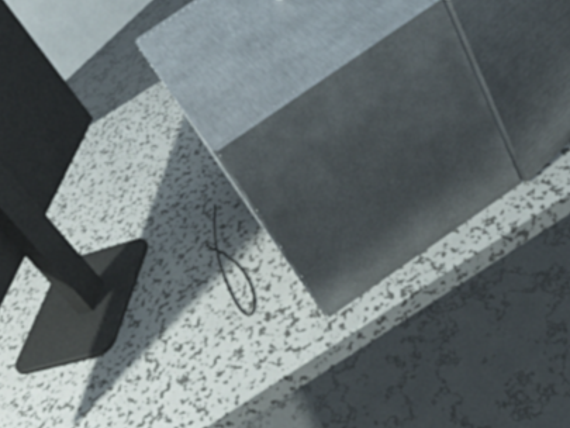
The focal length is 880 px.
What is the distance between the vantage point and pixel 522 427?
1514mm

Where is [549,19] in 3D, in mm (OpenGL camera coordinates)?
(291, 214, -962)

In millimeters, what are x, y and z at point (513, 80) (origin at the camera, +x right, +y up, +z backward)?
(250, 146, -963)

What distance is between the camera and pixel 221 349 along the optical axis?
1074 mm

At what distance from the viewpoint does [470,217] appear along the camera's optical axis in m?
1.032

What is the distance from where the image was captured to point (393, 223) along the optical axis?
3.267ft

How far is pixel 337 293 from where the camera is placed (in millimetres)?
1013

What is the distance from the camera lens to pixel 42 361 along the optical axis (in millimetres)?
1214

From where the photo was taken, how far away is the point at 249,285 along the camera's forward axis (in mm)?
1133

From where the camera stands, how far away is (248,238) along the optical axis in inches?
47.74

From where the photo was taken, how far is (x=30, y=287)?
4.566 feet
